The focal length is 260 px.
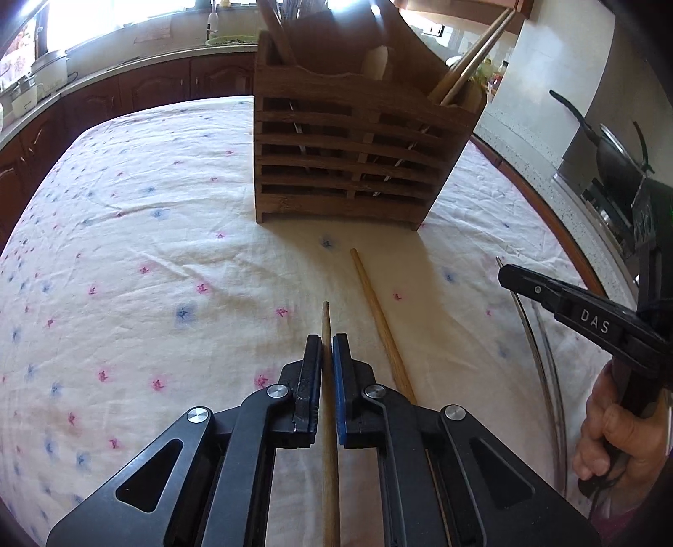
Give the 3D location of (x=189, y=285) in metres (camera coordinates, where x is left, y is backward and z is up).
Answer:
(0.085, -0.148, -0.006)

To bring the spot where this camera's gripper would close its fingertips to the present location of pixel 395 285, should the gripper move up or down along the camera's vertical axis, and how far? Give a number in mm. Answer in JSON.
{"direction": "up", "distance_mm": 29}

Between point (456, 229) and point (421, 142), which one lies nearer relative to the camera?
point (421, 142)

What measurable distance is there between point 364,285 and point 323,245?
42mm

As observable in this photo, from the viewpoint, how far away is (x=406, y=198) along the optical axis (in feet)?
0.641

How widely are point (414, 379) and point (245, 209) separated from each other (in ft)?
0.568

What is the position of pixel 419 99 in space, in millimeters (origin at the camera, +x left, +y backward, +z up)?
(-58, -123, 107)

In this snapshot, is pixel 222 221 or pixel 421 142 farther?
pixel 222 221

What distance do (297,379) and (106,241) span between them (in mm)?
188

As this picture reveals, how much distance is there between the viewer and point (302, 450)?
0.107 metres

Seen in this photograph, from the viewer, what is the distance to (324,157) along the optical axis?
0.155 metres

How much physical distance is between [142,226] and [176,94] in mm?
1122

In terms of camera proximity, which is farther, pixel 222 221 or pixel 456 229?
pixel 456 229

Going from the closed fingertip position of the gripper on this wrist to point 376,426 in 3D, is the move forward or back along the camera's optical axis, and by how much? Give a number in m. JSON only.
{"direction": "back", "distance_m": 0.065}

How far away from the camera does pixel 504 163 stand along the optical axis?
40.0 cm

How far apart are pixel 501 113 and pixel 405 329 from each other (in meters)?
0.925

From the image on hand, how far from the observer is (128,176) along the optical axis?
0.659 ft

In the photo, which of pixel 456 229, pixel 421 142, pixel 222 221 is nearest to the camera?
pixel 421 142

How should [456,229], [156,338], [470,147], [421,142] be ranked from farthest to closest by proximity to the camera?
[470,147], [456,229], [421,142], [156,338]

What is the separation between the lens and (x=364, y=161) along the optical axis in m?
0.161

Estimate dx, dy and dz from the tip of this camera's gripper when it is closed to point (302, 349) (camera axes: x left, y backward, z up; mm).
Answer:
(12, -9, -6)

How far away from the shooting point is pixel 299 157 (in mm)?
153

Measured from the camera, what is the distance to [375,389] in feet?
0.256

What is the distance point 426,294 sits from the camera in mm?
179

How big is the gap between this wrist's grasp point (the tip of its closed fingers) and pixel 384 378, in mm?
42

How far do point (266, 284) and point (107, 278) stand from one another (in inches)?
4.64

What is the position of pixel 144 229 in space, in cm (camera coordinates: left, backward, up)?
(14.0, -16.6, 3.7)
